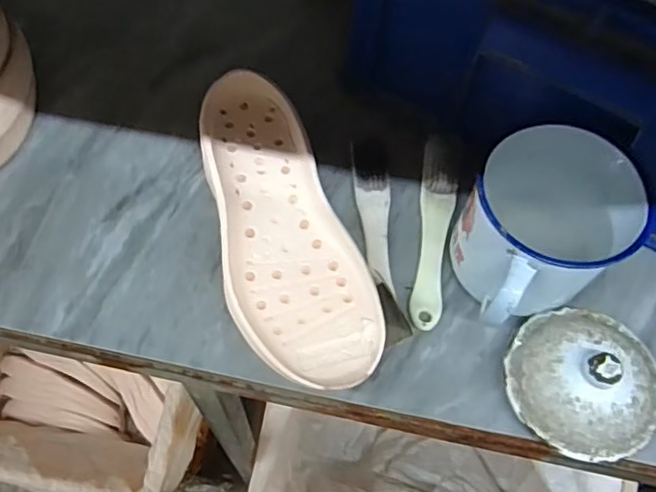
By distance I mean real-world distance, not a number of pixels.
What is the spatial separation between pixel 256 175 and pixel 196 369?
0.499ft

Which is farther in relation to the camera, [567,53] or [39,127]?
[39,127]

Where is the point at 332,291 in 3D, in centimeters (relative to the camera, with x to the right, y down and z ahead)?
(0.2, 3.4, 42.3)

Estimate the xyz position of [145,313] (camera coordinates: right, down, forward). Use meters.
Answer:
(-0.136, 0.051, 0.432)

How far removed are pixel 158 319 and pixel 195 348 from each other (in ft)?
0.121

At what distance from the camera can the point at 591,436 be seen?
0.385 meters

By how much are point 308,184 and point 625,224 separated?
218 millimetres

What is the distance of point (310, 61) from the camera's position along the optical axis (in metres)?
0.548

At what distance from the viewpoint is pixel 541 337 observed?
0.414 meters

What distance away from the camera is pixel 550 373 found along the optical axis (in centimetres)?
39.6

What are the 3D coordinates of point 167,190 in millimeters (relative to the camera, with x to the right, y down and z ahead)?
(-131, -43, 483)

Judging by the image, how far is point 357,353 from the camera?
392 mm

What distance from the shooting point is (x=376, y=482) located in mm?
1045

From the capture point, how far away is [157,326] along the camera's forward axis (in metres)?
0.429

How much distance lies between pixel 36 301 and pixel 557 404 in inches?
14.63

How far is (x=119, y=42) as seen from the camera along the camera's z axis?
55.5 cm

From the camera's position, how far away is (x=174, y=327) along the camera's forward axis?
1.407ft

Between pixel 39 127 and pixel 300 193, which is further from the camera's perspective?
pixel 39 127

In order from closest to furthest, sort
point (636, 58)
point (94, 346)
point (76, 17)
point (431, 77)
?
point (636, 58)
point (94, 346)
point (431, 77)
point (76, 17)

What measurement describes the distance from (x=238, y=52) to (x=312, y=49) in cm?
6.7

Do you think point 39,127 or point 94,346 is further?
point 39,127

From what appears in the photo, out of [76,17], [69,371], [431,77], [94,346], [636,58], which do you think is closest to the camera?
[636,58]

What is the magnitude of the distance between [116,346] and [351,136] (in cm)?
25.2
